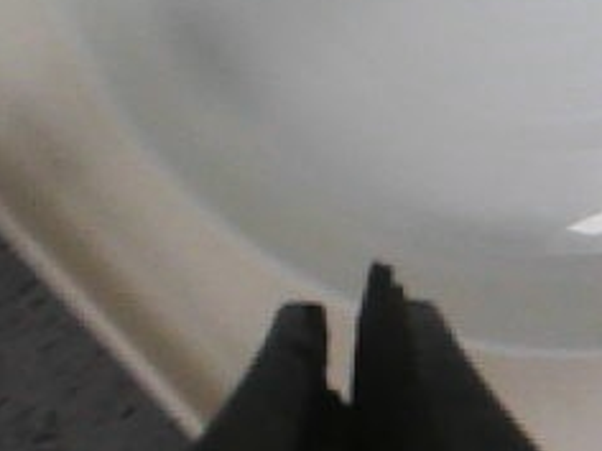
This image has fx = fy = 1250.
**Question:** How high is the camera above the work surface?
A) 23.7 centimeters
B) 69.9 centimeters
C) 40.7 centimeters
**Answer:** A

